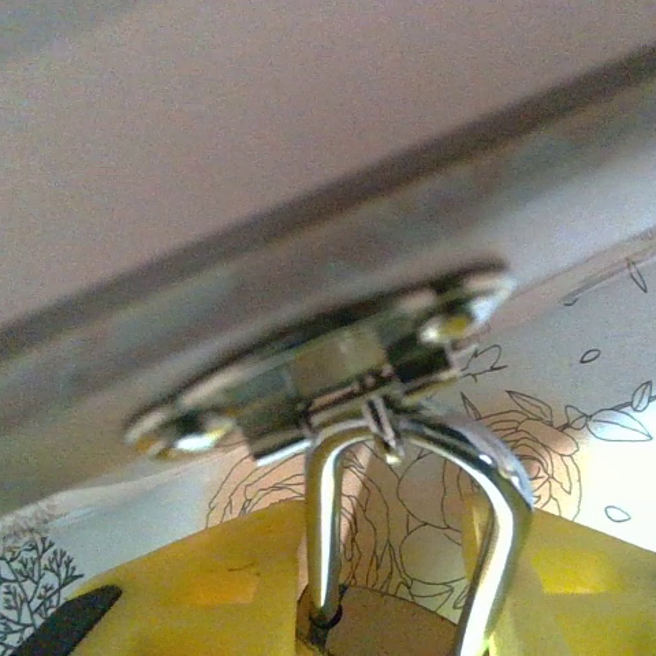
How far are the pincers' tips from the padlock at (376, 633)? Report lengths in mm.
Around 19mm
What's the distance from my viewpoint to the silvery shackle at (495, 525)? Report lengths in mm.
Around 69mm
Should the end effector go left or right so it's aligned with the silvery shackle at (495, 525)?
Right
